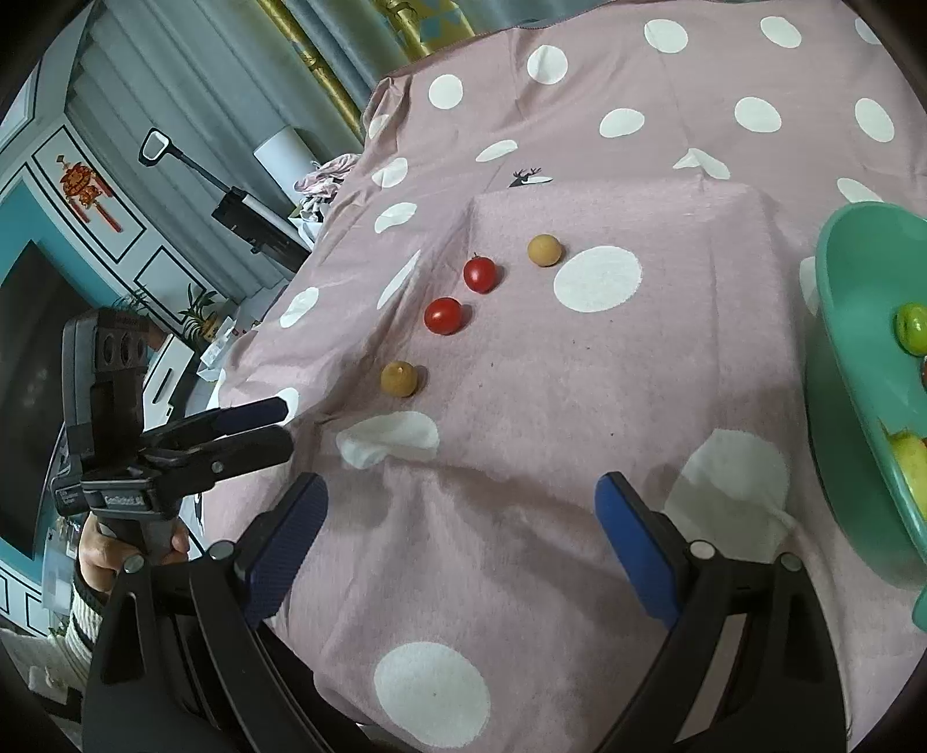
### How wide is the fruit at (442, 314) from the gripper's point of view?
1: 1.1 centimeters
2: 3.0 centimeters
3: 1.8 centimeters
2: 3.0 centimeters

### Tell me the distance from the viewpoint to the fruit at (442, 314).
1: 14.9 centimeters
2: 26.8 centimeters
2: 26.8 centimeters

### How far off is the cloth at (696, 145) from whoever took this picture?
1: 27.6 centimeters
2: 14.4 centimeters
1: 27.6 centimeters

